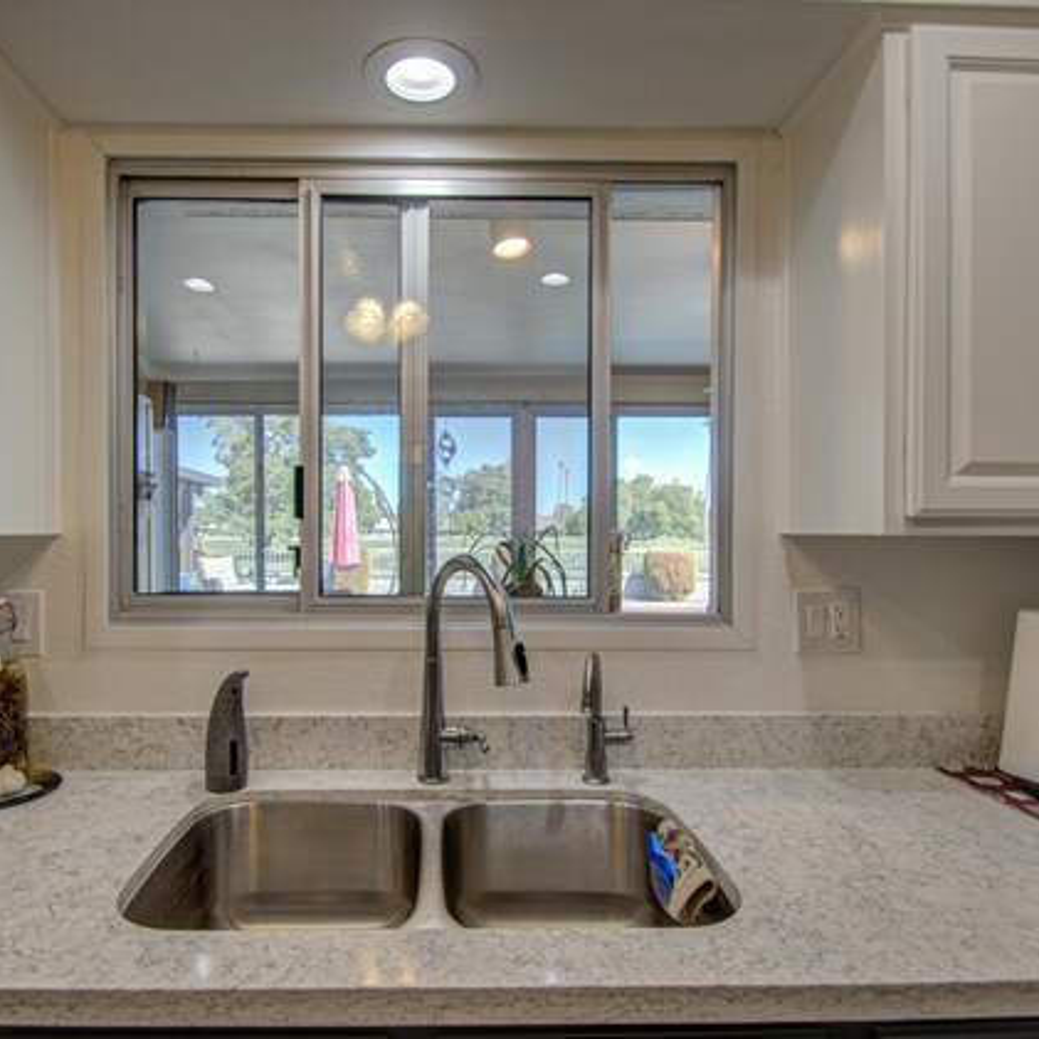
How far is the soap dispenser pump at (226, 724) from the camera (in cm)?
124.2
